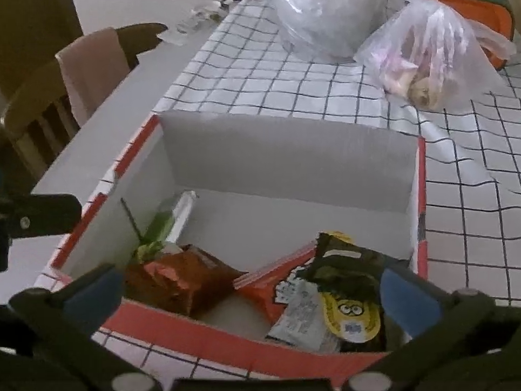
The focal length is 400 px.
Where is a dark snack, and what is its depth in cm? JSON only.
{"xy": [188, 283], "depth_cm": 32.7}
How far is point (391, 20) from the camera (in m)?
0.551
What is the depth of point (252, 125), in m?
0.406
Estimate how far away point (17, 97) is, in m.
0.716
